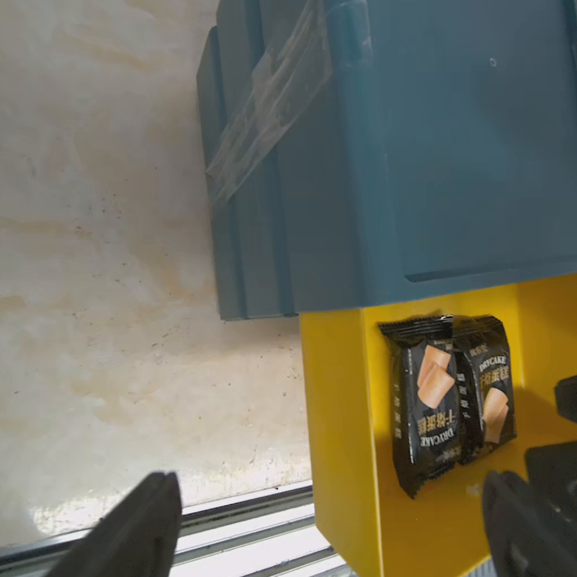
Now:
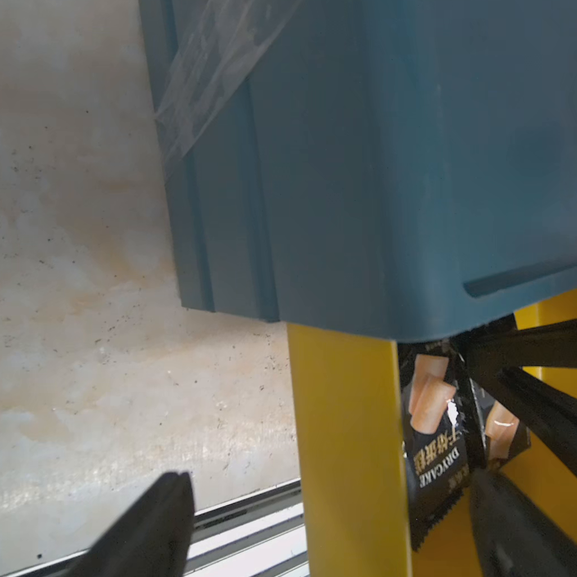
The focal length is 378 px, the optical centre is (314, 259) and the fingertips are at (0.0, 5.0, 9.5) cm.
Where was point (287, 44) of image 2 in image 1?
[300, 128]
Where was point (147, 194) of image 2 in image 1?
[197, 230]
